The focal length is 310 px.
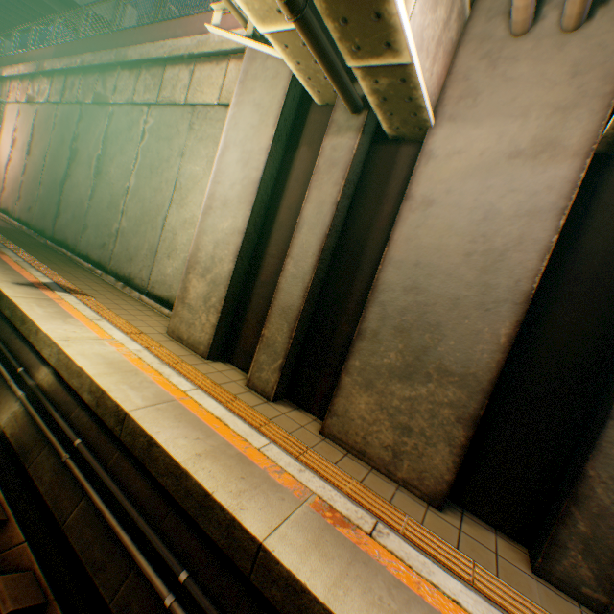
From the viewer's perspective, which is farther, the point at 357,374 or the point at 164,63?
the point at 164,63

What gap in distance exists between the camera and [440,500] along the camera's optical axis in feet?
11.2

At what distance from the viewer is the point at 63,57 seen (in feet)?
38.2

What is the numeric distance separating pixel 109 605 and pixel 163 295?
5824 millimetres

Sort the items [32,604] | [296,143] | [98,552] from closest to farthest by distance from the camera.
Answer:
[32,604]
[98,552]
[296,143]

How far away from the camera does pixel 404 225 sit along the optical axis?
380 centimetres

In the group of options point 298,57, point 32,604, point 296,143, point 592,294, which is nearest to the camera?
point 32,604

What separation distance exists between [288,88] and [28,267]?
285 inches

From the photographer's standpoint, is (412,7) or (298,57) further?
(298,57)

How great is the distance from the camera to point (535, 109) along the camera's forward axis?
10.5 ft

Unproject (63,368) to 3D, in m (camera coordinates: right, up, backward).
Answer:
(-3.29, -0.84, -4.16)

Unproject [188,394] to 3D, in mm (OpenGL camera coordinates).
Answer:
(-1575, -1167, -4082)

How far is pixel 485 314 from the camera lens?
3303 millimetres

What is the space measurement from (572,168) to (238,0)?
3900 millimetres

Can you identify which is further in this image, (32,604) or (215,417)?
(215,417)

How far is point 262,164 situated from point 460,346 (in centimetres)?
402

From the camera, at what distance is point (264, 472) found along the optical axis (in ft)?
10.2

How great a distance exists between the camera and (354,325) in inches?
174

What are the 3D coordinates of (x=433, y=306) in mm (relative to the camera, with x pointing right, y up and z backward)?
(1470, 6, -3576)

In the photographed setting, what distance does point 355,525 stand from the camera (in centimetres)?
283

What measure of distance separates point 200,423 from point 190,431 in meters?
0.20

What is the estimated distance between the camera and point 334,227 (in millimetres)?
4410

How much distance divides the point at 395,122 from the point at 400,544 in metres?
4.58
